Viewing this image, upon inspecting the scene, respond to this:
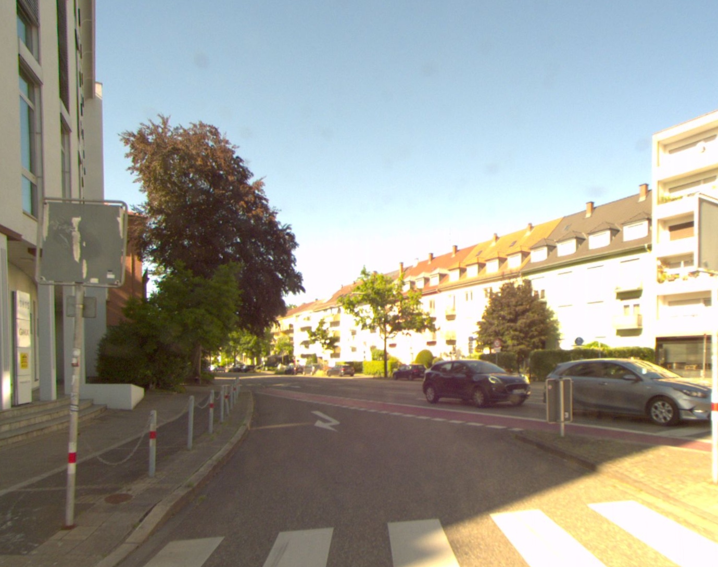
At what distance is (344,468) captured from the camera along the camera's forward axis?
285 inches

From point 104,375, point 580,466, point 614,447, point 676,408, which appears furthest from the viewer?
point 104,375

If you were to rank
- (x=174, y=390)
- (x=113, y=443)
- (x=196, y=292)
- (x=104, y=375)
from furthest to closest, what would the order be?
(x=196, y=292)
(x=174, y=390)
(x=104, y=375)
(x=113, y=443)

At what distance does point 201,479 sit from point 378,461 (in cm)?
277

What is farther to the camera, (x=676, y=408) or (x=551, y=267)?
(x=551, y=267)

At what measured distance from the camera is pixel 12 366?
10.4 meters

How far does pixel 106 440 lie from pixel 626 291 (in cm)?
3760

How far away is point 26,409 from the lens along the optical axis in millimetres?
10863

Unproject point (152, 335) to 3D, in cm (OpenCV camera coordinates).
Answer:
(-908, 242, 2203)

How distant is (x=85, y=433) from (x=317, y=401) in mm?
10345

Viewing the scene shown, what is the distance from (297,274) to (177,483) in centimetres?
3113

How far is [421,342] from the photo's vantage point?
61.4 m

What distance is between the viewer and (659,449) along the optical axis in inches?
286

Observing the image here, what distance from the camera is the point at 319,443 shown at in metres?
9.68

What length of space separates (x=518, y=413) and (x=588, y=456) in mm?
6662

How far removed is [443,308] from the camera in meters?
57.4

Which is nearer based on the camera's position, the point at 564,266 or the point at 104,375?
the point at 104,375

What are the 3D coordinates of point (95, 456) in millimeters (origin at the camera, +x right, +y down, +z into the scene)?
(-4551, 3027, 8300)

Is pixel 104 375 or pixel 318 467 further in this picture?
pixel 104 375

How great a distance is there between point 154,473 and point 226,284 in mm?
17388

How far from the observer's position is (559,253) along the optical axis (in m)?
43.6

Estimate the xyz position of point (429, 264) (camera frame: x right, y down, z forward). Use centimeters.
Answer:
(1055, -254, 6937)

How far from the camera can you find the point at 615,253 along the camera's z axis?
3781 centimetres
